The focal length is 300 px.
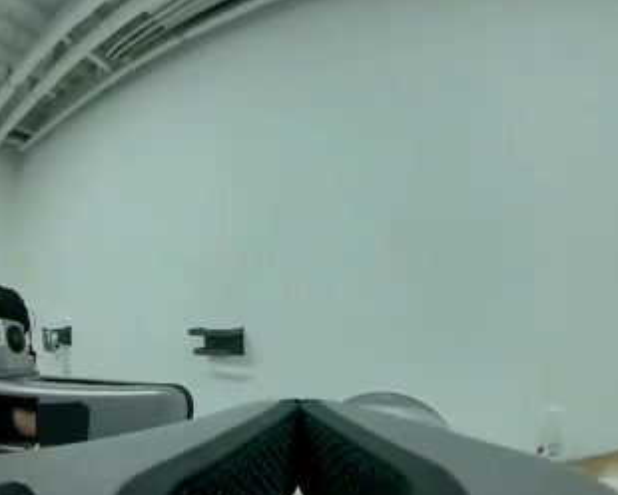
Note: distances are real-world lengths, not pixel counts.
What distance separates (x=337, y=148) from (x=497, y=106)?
1.723 feet

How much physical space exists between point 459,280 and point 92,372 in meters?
1.63

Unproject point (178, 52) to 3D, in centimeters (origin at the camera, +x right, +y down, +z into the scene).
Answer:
(-68.4, -103.2, 136.9)

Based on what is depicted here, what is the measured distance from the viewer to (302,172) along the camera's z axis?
3.267 feet

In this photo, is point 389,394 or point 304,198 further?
point 304,198

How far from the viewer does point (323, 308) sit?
0.89 m

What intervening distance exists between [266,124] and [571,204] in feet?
3.39

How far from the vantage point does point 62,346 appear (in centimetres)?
133.8

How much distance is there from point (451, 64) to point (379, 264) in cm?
71.6

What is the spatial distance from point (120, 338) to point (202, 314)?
49.8 cm

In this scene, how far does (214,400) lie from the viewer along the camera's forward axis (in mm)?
971

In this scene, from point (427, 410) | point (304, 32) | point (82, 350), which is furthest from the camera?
point (82, 350)

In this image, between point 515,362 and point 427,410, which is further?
point 515,362

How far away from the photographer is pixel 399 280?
826mm

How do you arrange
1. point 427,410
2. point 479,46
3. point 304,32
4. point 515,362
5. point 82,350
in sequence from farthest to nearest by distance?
point 82,350, point 304,32, point 479,46, point 515,362, point 427,410

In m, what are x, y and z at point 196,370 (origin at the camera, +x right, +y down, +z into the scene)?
(-0.413, 0.448, 1.015)

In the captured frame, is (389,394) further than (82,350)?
No

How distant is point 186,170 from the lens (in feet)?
3.89

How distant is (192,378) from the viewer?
3.333 ft

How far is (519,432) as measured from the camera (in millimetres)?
634

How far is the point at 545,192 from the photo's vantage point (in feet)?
2.36

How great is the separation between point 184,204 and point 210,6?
3.413 feet

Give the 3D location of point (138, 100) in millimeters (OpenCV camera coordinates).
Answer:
(-913, -796, 1412)
